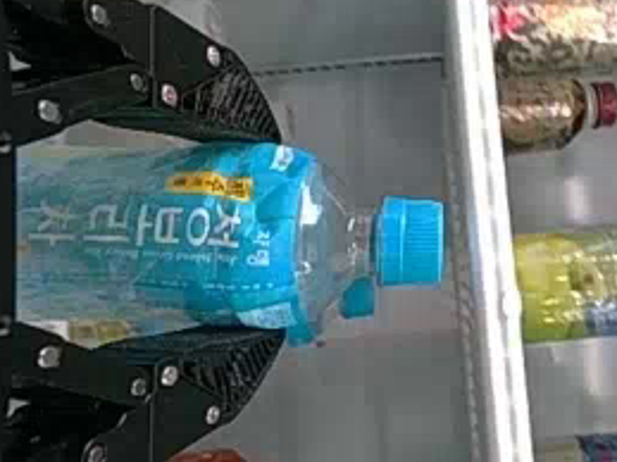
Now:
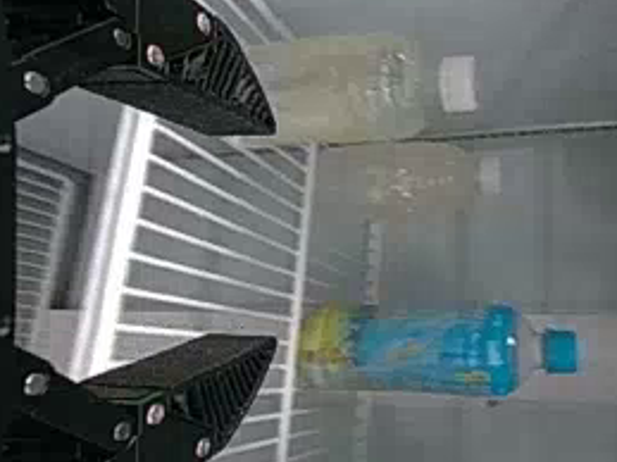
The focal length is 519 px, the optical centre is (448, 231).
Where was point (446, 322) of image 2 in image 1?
hidden
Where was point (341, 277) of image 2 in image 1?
hidden
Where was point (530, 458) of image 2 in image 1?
[357, 389]
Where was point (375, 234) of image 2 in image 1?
hidden
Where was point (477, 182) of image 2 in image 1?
hidden
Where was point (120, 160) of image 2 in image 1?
out of view
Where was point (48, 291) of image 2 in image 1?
out of view
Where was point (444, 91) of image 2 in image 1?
hidden
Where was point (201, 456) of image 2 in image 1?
on the gripper
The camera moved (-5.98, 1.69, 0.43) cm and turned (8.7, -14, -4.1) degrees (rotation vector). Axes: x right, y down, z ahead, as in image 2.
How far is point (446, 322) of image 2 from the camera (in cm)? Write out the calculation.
Same point in image 1: hidden, so can't triangulate
Depth by eye ≈ 36.5 cm
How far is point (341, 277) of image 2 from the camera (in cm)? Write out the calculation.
Same point in image 1: hidden, so can't triangulate
Depth by eye ≈ 53.5 cm
